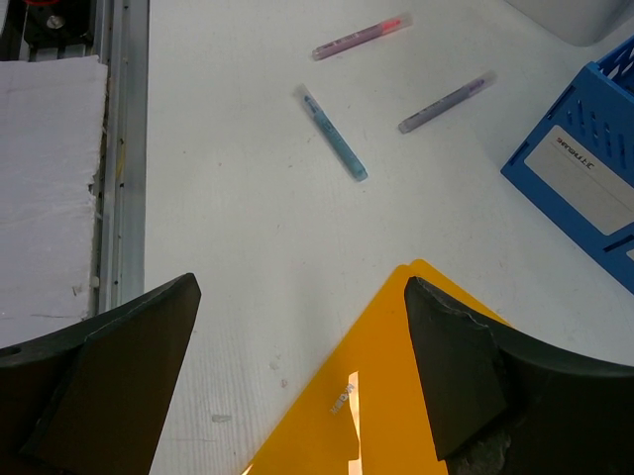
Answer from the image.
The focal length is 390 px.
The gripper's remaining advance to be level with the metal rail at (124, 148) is 23.6 cm.
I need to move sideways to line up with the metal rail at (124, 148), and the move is 18.9 cm to the left.
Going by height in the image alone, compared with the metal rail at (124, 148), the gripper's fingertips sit lower.
